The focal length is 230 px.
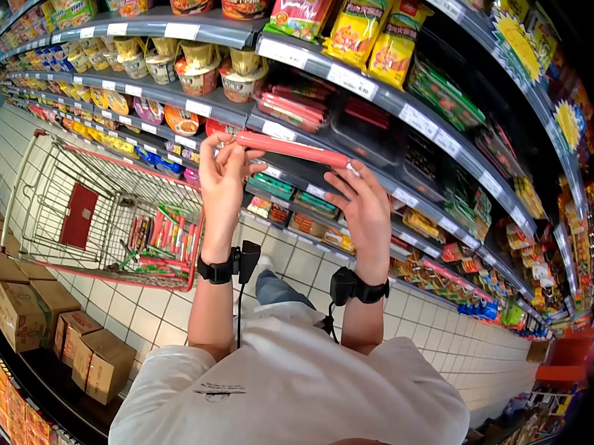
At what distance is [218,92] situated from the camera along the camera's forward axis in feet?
2.04

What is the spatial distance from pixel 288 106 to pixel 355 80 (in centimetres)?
25.2

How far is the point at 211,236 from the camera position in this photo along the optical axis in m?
0.29

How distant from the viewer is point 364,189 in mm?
308

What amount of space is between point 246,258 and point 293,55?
1.285ft

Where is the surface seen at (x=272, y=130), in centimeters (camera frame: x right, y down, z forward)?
(-6.5, -26.2, 61.4)

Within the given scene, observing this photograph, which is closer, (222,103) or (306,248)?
(222,103)

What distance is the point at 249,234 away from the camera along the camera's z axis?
1.49 m

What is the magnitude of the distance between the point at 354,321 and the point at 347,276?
95 mm

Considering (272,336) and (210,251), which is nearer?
(210,251)

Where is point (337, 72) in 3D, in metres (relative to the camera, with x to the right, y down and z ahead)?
(0.085, -0.289, 0.371)

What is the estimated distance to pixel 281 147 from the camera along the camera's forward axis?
32.6 cm

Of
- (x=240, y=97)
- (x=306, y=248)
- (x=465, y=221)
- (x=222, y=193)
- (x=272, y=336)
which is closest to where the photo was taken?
(x=222, y=193)

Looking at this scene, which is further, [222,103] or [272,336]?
[222,103]

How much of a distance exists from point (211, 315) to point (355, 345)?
25.4cm

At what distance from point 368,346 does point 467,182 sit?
85.0 cm

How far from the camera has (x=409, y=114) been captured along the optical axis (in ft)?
1.29

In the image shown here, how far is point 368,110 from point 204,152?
62.7 centimetres

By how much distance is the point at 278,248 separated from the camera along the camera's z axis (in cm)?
148.6

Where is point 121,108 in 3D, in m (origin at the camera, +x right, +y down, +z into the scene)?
(-0.803, -0.539, 0.737)

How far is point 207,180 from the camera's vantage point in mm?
283

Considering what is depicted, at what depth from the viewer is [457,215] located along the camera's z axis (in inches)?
26.36

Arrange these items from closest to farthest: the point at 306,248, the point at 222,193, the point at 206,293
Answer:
the point at 222,193 < the point at 206,293 < the point at 306,248
